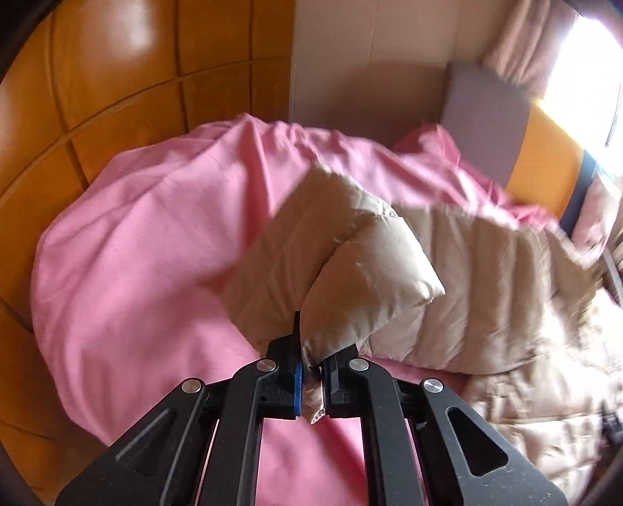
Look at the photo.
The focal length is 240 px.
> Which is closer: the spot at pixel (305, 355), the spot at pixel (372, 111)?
The spot at pixel (305, 355).
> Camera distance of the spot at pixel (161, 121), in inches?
20.6 inches.
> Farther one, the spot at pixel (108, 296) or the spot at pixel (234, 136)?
The spot at pixel (234, 136).
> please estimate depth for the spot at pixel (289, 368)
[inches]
3.2 inches.
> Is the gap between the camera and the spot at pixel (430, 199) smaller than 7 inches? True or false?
False.
